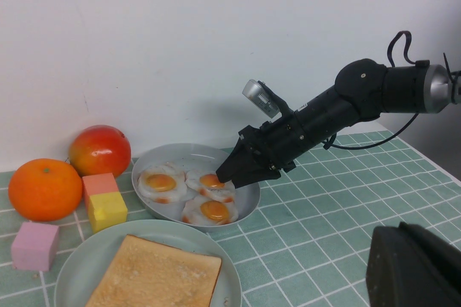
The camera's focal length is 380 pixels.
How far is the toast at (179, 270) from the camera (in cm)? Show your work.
True span ≈ 12.1 cm
Edge pixels: (106, 270), (220, 270)
Span in pixels = 220 - 106 = 114 px
Distance = focal length * true span / span in pixels = 380 * 12.1 / 114 = 40.3 cm
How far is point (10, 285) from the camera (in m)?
0.39
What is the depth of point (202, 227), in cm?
49.8
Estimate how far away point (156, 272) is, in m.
0.42
